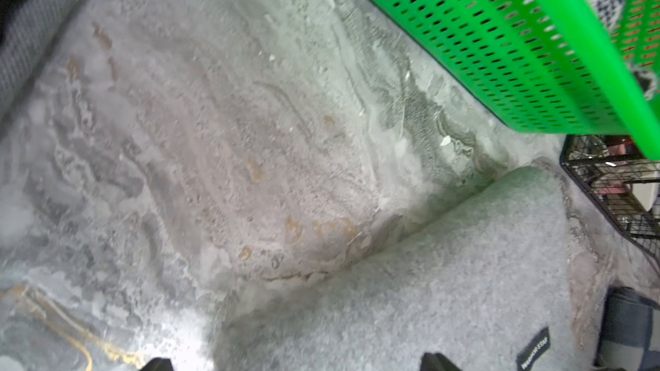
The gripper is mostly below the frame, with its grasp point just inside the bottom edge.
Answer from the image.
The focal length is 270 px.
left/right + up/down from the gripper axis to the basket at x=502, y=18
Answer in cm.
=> Right 11.4 cm, up 10.8 cm.
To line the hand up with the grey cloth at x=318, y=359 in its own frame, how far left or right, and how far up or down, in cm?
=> Right 1.0 cm, down 3.8 cm.
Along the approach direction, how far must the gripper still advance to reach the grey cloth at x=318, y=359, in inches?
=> 1.1 in.
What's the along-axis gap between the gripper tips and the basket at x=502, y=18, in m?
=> 0.116 m.
